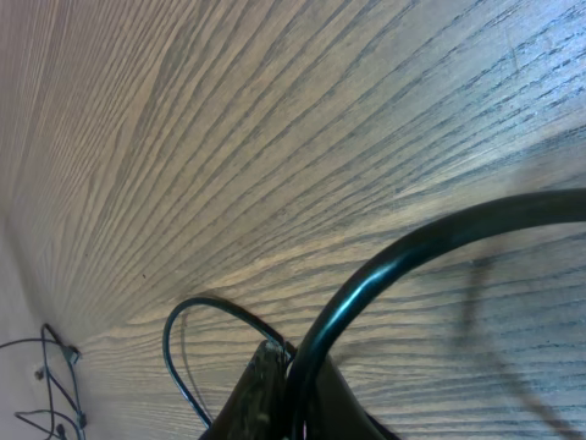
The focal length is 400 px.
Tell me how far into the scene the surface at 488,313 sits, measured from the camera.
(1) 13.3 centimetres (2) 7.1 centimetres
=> (1)
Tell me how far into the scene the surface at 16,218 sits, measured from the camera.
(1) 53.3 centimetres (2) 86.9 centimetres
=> (1)
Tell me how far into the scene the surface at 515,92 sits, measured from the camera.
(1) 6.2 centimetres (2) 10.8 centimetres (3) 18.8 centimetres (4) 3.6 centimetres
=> (2)
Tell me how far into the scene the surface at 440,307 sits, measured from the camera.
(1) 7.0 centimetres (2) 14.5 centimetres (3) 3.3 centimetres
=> (2)
